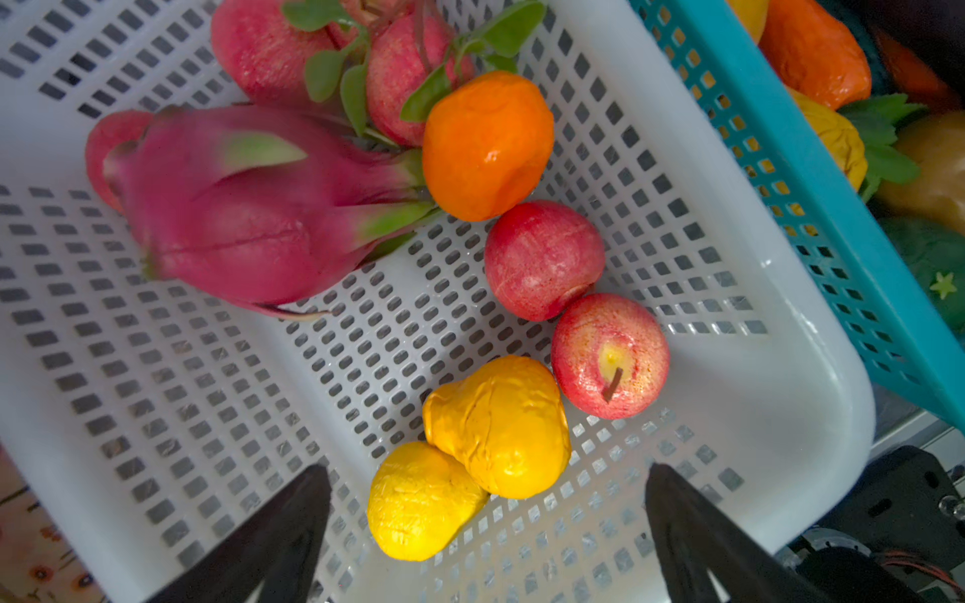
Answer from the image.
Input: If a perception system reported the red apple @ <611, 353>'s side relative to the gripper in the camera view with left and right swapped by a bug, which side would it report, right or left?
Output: Left.
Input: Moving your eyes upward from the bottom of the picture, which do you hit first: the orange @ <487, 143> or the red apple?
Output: The red apple.
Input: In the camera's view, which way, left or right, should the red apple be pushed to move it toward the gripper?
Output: Left.
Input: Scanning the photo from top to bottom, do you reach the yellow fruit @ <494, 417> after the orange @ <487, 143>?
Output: Yes.
